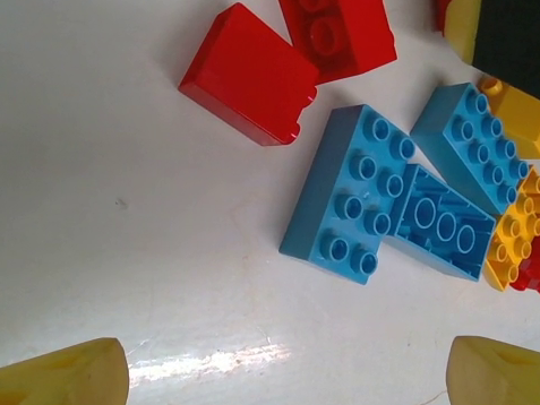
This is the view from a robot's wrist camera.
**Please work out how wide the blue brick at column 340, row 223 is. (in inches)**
1.4

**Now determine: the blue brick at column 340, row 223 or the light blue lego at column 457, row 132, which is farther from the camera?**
light blue lego

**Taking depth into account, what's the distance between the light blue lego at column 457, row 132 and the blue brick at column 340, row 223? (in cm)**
7.4

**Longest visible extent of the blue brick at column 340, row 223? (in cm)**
6.0

